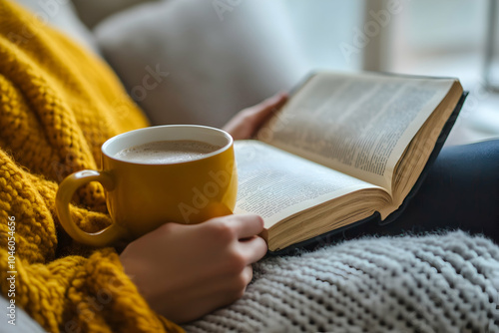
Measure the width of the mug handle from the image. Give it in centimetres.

About 4.0 centimetres

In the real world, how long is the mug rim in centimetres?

About 8.7 centimetres

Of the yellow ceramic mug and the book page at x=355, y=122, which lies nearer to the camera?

The yellow ceramic mug

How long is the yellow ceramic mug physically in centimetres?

About 11.6 centimetres

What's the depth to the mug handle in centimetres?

About 42.1 centimetres

